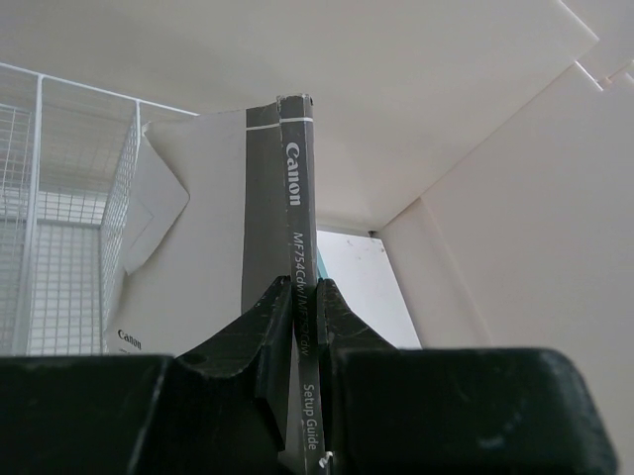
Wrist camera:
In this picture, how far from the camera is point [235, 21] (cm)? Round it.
44 cm

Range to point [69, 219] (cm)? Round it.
56 cm

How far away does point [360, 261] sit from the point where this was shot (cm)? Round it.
86 cm

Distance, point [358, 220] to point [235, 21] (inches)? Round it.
21 in

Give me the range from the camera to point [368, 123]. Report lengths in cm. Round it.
64 cm

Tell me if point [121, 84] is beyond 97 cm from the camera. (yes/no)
No

